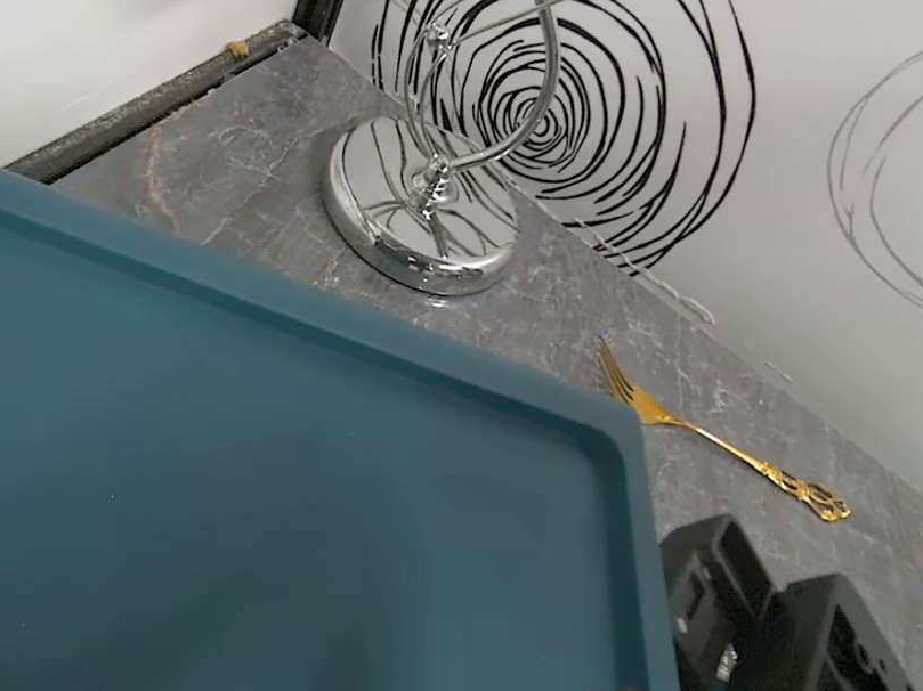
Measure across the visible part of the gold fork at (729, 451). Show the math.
True size ≈ 17.7 cm
Opposite edges: (601, 368), (834, 520)
Size in the image = √((834 - 601)² + (520 - 368)²) = 278 px
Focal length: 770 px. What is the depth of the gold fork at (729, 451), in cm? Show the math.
Depth = focal length × true size / size in the image = 770 × 17.7 / 278 = 49.0 cm
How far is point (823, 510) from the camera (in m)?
0.504
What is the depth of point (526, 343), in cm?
50.6
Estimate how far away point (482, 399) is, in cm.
15.6
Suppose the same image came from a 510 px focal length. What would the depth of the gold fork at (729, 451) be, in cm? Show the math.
Depth = focal length × true size / size in the image = 510 × 17.7 / 278 = 32.5 cm
